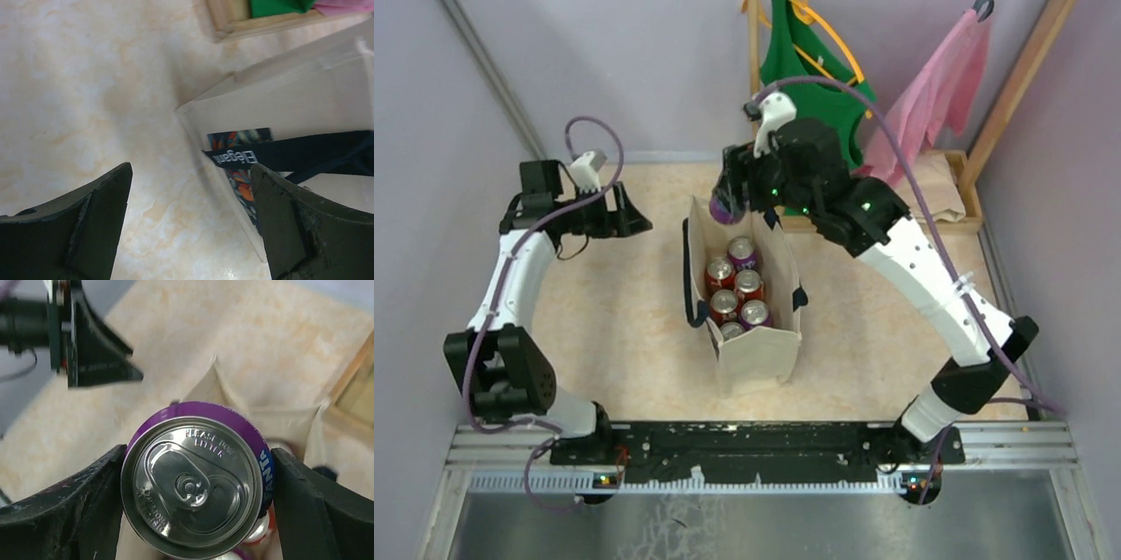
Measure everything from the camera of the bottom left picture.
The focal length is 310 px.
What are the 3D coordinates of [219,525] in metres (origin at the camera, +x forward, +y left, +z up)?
(0.113, -0.012, -0.039)

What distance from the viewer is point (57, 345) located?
1.086 ft

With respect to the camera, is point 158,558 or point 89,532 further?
point 158,558

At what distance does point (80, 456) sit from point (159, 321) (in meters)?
0.33

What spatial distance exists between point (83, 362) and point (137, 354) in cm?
34.4

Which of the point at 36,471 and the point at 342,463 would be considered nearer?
the point at 342,463

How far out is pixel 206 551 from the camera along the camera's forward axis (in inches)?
4.59

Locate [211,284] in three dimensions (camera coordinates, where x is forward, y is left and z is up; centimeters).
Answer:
(67.5, -5.6, 30.7)

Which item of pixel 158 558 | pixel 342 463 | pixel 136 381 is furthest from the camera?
pixel 342 463

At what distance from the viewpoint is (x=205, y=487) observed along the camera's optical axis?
112 mm

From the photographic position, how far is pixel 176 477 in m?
0.11

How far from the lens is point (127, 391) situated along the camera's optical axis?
64.6cm

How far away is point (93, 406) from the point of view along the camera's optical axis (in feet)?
2.15

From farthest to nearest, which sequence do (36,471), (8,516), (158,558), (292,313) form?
(36,471)
(292,313)
(158,558)
(8,516)

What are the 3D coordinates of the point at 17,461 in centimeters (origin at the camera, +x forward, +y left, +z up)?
(66.5, 35.4, -8.7)

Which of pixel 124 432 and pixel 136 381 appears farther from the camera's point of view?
pixel 124 432

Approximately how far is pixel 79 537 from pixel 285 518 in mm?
78

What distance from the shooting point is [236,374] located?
58.8cm

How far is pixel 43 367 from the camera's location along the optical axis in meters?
0.73

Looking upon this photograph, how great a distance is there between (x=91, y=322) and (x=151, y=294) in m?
0.45

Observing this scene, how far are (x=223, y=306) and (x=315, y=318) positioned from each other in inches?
7.63

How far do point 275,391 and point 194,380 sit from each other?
0.16 meters

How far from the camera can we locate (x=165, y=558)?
0.44 meters
